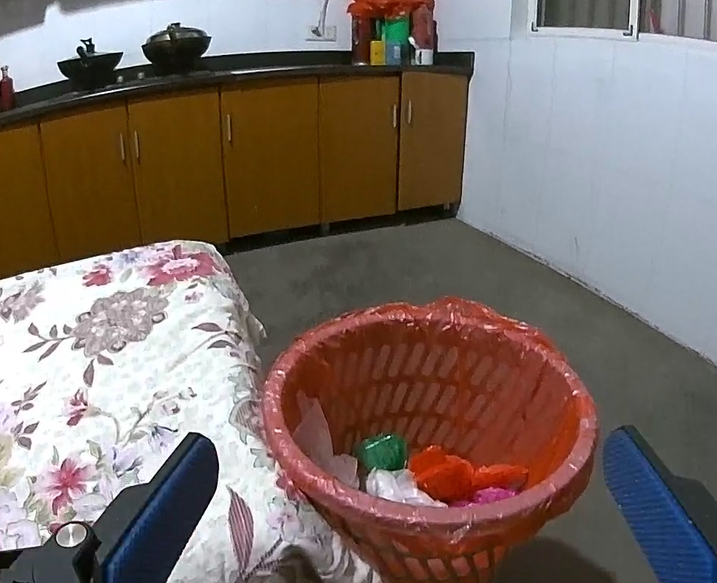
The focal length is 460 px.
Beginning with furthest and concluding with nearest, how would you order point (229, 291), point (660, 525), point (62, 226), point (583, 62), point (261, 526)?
point (62, 226), point (583, 62), point (229, 291), point (261, 526), point (660, 525)

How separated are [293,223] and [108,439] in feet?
5.739

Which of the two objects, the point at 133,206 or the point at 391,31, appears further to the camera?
the point at 391,31

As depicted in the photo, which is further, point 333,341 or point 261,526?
point 333,341

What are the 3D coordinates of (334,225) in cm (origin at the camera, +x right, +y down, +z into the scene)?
(-11.3, -30.7, 216.2)

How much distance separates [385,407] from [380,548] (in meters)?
0.226

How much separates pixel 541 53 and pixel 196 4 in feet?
5.372

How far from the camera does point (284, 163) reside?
1.890 metres

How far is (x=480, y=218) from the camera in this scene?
2.196 m

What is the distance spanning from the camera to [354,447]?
0.500 m

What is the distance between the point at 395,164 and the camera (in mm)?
2095

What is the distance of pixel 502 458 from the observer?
0.476m

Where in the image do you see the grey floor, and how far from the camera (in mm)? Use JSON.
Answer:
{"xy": [677, 414], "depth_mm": 977}

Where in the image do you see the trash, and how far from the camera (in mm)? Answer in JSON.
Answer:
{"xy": [436, 474], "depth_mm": 405}

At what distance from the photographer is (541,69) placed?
1.620m

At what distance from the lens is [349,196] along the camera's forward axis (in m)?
2.079

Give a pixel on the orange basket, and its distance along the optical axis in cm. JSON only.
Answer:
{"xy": [511, 527], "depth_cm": 25.9}

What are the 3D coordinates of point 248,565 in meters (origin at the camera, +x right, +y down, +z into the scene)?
(-0.072, 0.167, 0.246)

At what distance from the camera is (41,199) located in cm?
150.7

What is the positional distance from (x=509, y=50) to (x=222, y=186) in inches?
53.15
